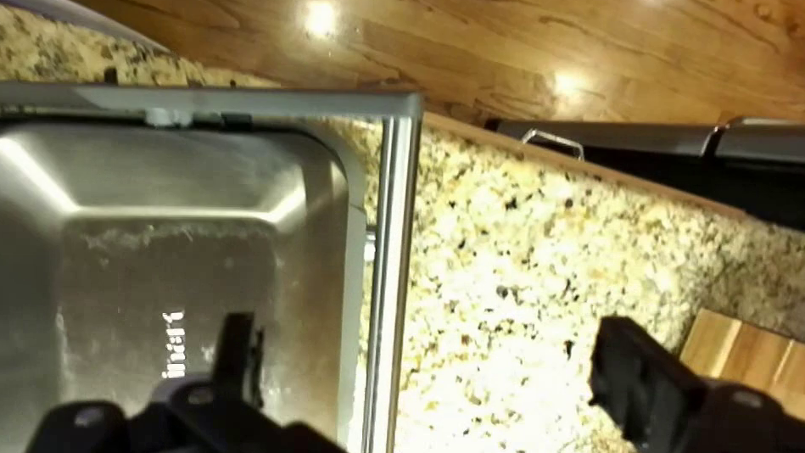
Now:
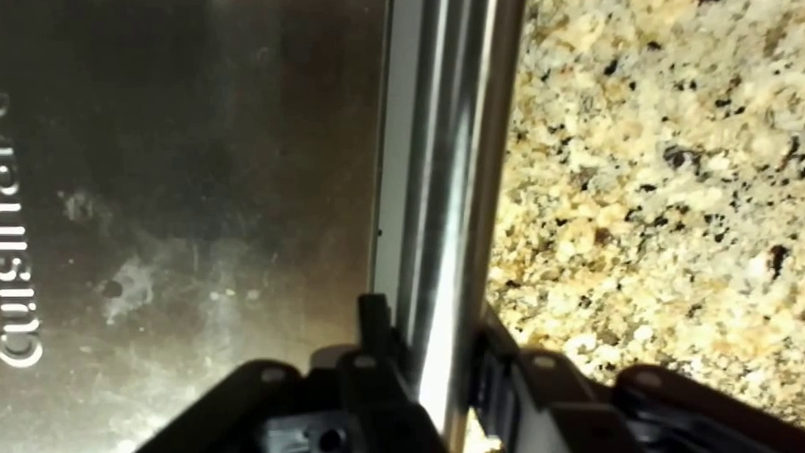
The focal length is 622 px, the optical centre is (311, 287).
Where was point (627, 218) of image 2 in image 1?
[479, 328]
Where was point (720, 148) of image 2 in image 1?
[527, 286]
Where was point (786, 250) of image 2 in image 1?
[572, 343]
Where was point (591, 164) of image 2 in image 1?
[455, 298]
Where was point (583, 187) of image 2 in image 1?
[451, 311]
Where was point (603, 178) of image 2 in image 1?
[463, 305]
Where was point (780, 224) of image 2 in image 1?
[567, 327]
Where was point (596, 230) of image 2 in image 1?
[462, 336]
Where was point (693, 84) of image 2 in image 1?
[508, 252]
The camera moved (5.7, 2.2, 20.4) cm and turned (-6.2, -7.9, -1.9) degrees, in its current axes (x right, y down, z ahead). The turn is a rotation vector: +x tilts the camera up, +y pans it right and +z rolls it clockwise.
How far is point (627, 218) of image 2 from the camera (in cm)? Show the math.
In image 1: (479, 328)
Lens distortion: small
Without the rotation = (479, 328) rotated by (6.2, 7.9, 1.9) degrees = (574, 268)
Shift in x = 574 - 627 = -53 px
Pixels from centre = 574 - 311 = 263 px
Depth = (focal length * move right - pixels from centre * move ahead) / shift = (622 * 5.7 - 263 * 20.4) / (-53) = (3545.4 - 5365.2) / (-53) = -1819.8 / (-53) = 34.3 cm
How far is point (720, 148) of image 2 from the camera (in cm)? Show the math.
In image 1: (527, 286)
Lens distortion: small
Without the rotation = (527, 286) rotated by (6.2, 7.9, 1.9) degrees = (631, 225)
Shift in x = 631 - 720 = -89 px
Pixels from centre = 631 - 311 = 320 px
Depth = (focal length * move right - pixels from centre * move ahead) / shift = (622 * 5.7 - 320 * 20.4) / (-89) = (3545.4 - 6528) / (-89) = -2982.6 / (-89) = 33.5 cm
